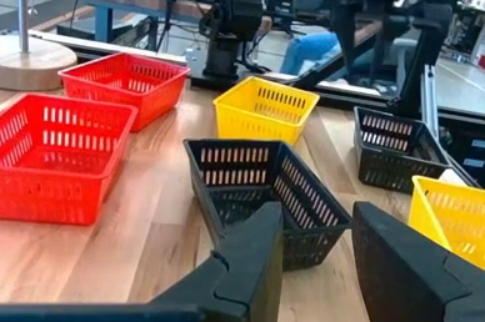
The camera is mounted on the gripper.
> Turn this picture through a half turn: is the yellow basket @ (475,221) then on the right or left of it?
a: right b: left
b: left
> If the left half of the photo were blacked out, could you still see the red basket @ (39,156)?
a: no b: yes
a: no
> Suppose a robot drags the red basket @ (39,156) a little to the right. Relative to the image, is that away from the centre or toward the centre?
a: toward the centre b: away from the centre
a: toward the centre
